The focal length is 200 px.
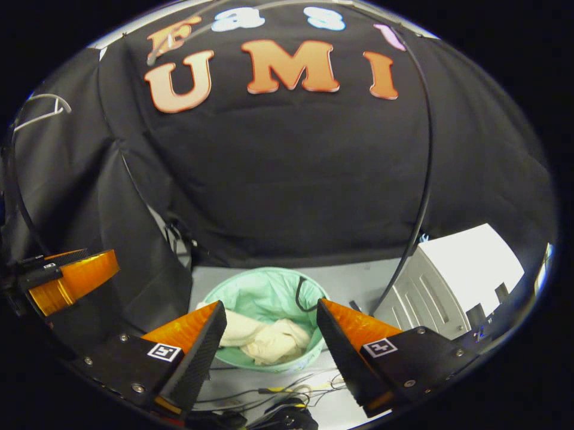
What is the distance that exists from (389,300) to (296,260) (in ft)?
2.083

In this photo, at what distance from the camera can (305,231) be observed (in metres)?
1.022

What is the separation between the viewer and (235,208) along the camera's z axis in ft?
2.981

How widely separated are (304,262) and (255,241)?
0.357 m

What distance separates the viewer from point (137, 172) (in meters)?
0.701

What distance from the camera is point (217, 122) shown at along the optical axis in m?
0.652

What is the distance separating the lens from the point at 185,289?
0.955m

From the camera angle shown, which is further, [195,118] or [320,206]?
[320,206]

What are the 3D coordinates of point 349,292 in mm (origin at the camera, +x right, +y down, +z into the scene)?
(398, 538, 1046)

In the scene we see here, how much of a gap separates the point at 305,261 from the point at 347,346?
3.699 ft

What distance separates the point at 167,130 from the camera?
2.114 ft

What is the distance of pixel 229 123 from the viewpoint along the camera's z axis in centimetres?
66.1

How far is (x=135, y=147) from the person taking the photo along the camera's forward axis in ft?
2.112

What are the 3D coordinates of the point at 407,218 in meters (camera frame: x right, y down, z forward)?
(0.767, 0.022, 1.036)

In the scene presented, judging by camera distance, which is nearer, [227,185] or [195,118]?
[195,118]

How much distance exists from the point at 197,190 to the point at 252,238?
0.424 meters
